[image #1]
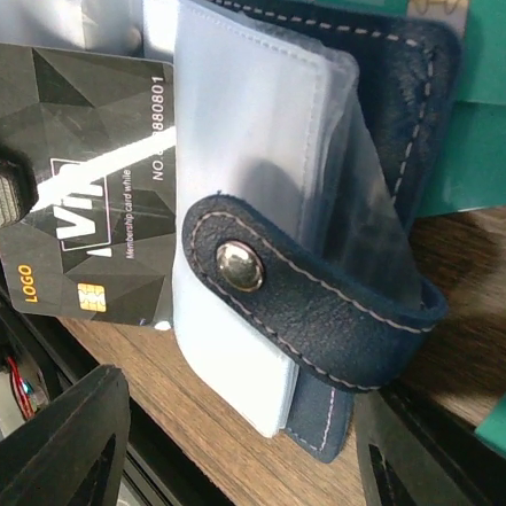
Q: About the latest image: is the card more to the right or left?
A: left
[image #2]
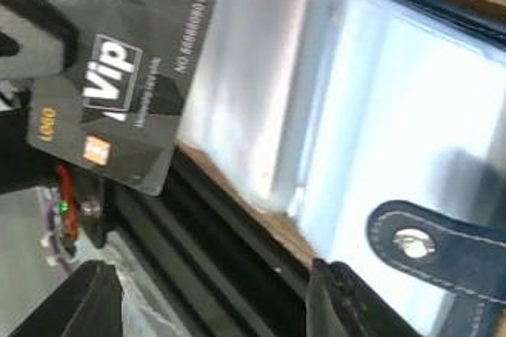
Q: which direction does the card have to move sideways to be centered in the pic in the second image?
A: right
